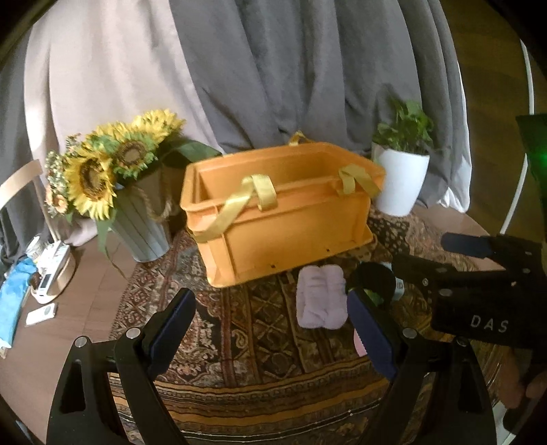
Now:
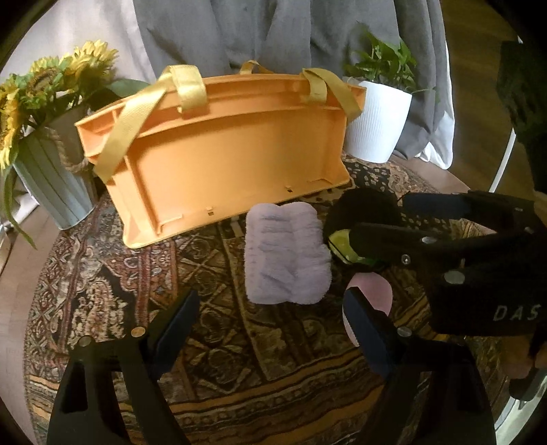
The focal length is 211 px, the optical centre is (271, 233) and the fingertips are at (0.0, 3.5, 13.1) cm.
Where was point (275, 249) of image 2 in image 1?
[316, 296]
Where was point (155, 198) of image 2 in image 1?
[235, 256]
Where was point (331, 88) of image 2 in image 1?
[358, 181]
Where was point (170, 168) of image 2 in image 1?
[248, 238]
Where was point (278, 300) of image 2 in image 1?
[316, 326]
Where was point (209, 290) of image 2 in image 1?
[272, 318]
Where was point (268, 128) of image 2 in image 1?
[314, 212]
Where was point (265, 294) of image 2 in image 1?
[308, 322]
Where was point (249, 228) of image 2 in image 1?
[301, 283]
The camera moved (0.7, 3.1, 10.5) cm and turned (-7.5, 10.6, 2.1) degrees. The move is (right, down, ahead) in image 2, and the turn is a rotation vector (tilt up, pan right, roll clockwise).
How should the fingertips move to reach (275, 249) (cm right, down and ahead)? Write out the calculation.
In image 1: (316, 296)
Lens distortion: too large to triangulate
Depth ≈ 13.7 cm
Right of the camera = (x − centre x) × depth / focal length = (275 − 271) × 13.7 / 211 = 0.3 cm
Down from the camera = (y − centre y) × depth / focal length = (249 − 233) × 13.7 / 211 = 1.0 cm
From the fingertips = (right, down, depth) − fingertips = (0.3, 1.0, 13.7) − (0.0, 3.5, 13.1) = (0.3, -2.5, 0.6) cm
Between the fingers? no
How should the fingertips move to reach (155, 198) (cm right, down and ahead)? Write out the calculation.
In image 1: (235, 256)
Lens distortion: too large to triangulate
Depth ≈ 17.5 cm
Right of the camera ≈ -11.0 cm
Down from the camera ≈ -3.3 cm
From the fingertips = (right, down, depth) − fingertips = (-11.0, -3.3, 17.5) − (0.0, 3.5, 13.1) = (-11.0, -6.8, 4.4) cm
Between the fingers? no
